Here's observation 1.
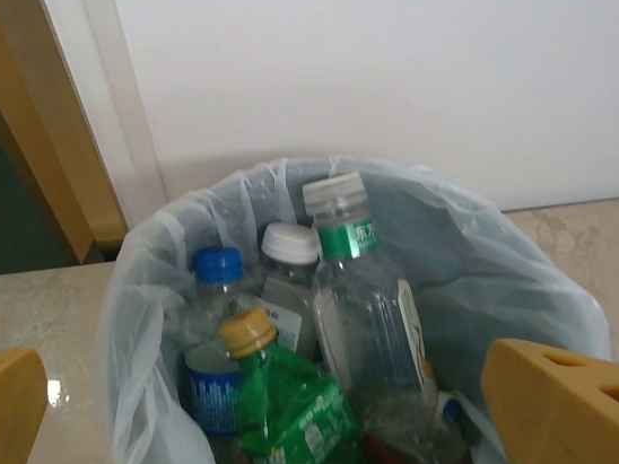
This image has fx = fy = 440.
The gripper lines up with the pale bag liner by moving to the left.
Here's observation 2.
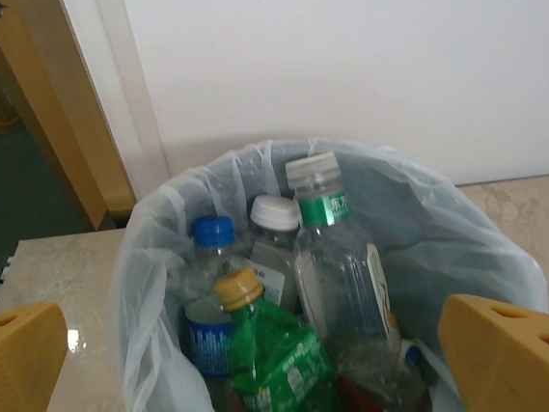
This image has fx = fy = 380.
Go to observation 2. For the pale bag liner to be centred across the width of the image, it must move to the right.
